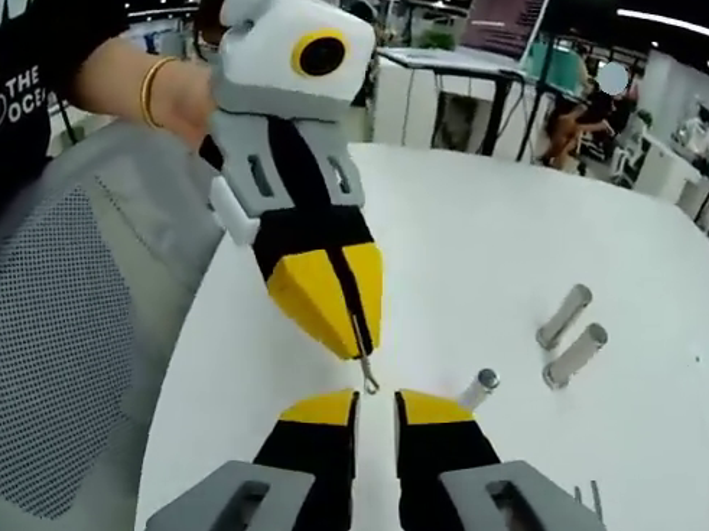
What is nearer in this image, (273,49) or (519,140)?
(273,49)

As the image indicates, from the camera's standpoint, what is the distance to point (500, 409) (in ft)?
0.621

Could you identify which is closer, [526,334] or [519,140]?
[526,334]

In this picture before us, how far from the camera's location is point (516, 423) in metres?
0.179

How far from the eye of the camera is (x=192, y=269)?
28.9 centimetres

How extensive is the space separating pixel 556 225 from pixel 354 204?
0.369 m

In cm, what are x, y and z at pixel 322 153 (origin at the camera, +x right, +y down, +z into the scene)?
(-1.7, -5.9, 15.5)

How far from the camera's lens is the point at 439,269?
0.296 metres

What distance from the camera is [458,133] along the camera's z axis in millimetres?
2239

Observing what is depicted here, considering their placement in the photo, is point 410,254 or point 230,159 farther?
point 410,254

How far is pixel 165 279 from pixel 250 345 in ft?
0.400

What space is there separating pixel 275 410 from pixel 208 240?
0.204 m

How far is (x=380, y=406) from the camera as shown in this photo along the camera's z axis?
7.63 inches

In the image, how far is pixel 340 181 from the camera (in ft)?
0.515

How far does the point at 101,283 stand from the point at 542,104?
2263 mm

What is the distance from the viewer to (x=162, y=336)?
249 mm

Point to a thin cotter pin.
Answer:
(370, 368)

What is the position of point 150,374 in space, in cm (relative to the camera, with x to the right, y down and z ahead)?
(-19.4, 10.5, 23.1)
